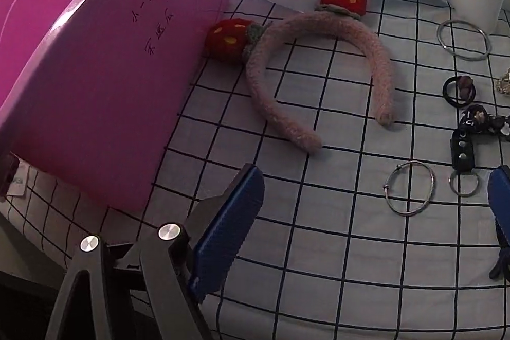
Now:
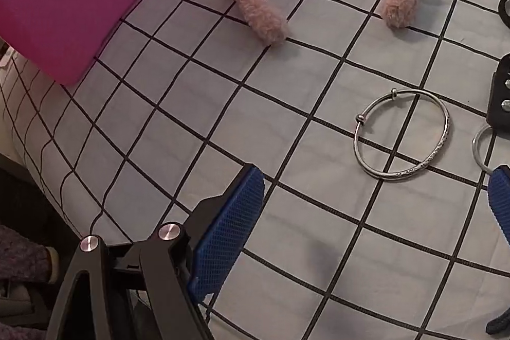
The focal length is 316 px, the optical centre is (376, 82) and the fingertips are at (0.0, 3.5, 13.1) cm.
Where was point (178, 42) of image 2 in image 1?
[234, 161]
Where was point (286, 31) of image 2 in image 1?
[321, 142]
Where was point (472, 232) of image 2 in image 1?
[463, 229]
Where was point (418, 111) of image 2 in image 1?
[414, 172]
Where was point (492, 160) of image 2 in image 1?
[462, 188]
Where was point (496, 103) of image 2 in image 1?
[456, 156]
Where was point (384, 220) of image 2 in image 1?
[416, 237]
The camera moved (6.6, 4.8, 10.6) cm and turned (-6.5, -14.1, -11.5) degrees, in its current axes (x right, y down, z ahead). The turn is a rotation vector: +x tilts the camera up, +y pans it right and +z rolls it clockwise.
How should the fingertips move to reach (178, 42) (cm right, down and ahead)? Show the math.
In image 1: (234, 161)
Lens distortion: too large to triangulate
Estimated depth ≈ 18.5 cm
Right of the camera ≈ -13.6 cm
Down from the camera ≈ -2.7 cm
From the fingertips = (right, down, depth) - fingertips = (-13.6, -2.7, 18.5) - (0.0, 3.5, 13.1) = (-13.6, -6.2, 5.4) cm
Is that point where the fingertips would close? no
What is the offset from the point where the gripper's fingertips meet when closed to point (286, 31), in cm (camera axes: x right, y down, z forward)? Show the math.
In image 1: (321, 142)
Lens distortion: small
With the camera's turn undone = (321, 142) rotated by (6.5, 14.1, 11.5) degrees = (392, 101)
Shift in x = 392 - 286 = 106 px
Pixels from centre = 392 - 376 = 16 px
Depth = (focal length · move right - pixels from centre · move ahead) / shift = (316 · 6.6 - 16 · 10.6) / 106 = (2085.6 - 169.6) / 106 = 1916 / 106 = 18.1 cm
Right of the camera ≈ -5.4 cm
Down from the camera ≈ -3.1 cm
From the fingertips = (right, down, depth) - fingertips = (-5.4, -3.1, 18.1) - (0.0, 3.5, 13.1) = (-5.4, -6.6, 5.0) cm
Is that point where the fingertips would close? no
